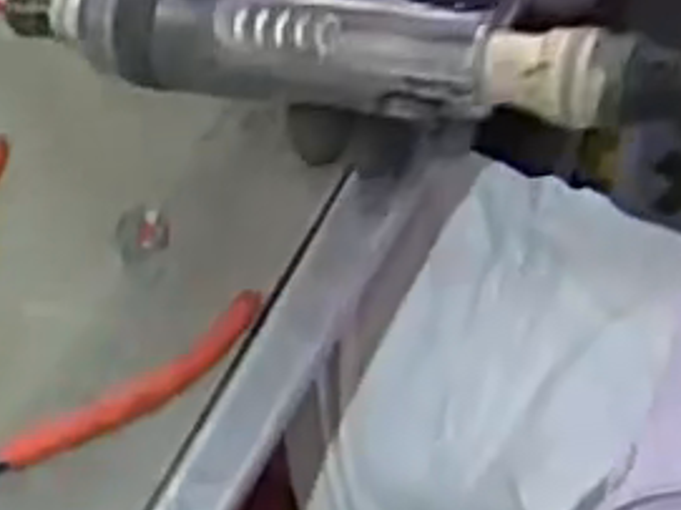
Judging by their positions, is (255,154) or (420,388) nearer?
(255,154)

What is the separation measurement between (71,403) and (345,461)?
176 millimetres

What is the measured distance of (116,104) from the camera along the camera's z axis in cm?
55.0

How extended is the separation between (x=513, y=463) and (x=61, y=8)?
22.7cm

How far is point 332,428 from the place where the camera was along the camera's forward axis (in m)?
0.667

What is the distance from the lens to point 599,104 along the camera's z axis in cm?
45.9

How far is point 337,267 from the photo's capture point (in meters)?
0.546

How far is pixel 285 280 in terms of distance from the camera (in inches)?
21.26

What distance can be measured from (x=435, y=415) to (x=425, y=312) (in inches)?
1.76

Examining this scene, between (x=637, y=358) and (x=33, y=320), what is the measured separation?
0.719ft

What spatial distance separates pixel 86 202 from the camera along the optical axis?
54.5 cm

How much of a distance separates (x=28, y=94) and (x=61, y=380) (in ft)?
0.350

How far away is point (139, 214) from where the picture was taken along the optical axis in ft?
1.792

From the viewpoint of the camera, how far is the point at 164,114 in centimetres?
55.1

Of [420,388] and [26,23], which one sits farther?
[420,388]

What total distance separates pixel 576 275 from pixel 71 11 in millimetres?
241

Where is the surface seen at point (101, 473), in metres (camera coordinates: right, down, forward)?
(-0.080, 0.073, 0.512)

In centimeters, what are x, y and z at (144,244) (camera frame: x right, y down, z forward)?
(-6.9, -0.4, 54.3)

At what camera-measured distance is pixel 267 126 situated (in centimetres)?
54.7

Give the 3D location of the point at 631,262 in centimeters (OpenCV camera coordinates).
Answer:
(11.8, 0.3, 65.1)
